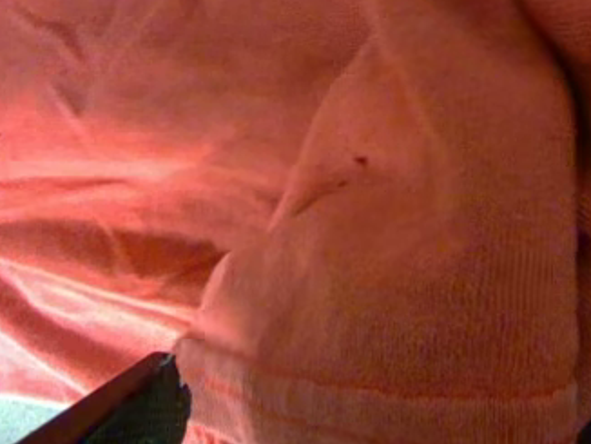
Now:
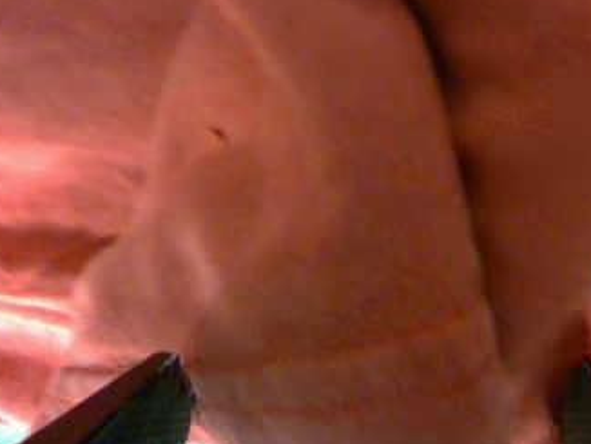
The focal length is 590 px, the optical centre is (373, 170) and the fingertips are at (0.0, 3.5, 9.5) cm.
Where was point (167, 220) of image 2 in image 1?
[295, 235]
